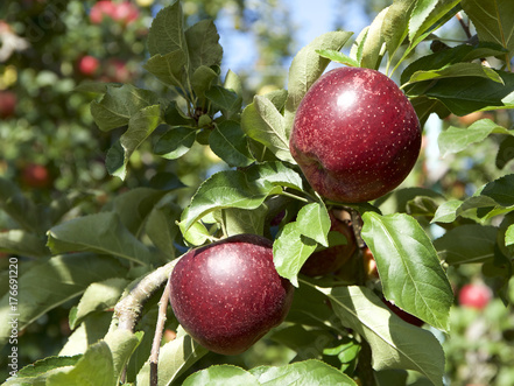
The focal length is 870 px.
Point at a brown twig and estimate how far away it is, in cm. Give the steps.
Location: (159, 336)
Edges: (150, 385), (167, 285)
Apparent size = √((167 − 150)² + (385 − 285)²) = 101 px
Real size ≈ 5.7 cm
Distance = focal length × real size ÷ apparent size = 870 × 5.7 ÷ 101 = 49.1 cm
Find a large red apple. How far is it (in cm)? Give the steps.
Location: (354, 135)
Edges: (353, 202), (356, 68)
Apparent size = √((356 − 353)² + (202 − 68)²) = 134 px
Real size ≈ 7.7 cm
Distance = focal length × real size ÷ apparent size = 870 × 7.7 ÷ 134 = 50.0 cm
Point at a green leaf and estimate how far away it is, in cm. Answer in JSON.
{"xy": [483, 93], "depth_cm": 51.1}
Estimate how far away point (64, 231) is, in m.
0.650
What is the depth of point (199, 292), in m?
0.516
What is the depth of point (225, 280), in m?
0.517
